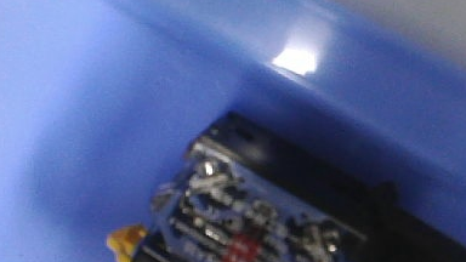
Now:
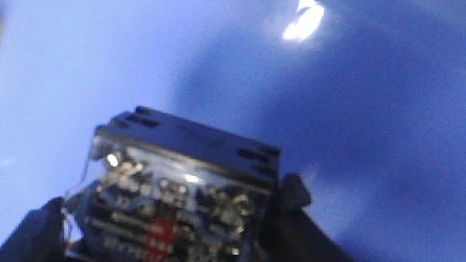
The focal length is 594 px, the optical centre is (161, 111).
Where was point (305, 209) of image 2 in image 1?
out of view
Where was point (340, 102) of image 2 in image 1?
hidden
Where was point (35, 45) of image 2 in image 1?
out of view
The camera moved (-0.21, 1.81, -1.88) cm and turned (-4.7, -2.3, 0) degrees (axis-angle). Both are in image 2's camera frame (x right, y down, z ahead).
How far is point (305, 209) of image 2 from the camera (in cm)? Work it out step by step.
Match in image 1: out of view, so can't triangulate
Estimated depth ~ 16.4 cm
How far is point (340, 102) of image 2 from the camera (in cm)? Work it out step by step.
Match in image 1: hidden, so can't triangulate
Estimated depth ~ 15.3 cm
